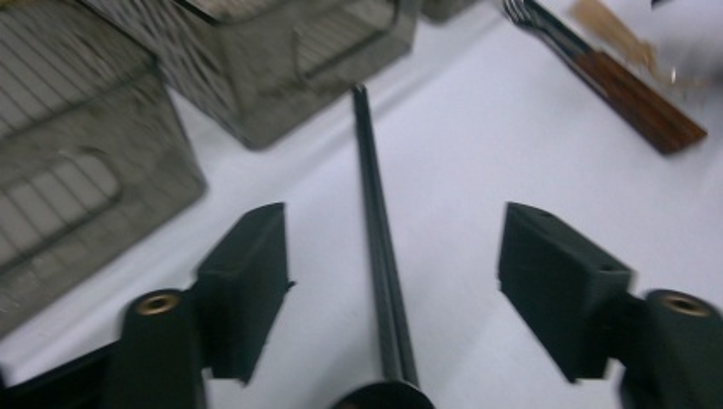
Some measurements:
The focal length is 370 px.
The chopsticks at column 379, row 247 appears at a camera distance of 18.3 cm.
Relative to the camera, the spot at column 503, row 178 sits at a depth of 21.6 cm.
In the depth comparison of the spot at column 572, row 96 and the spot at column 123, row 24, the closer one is the spot at column 123, row 24.
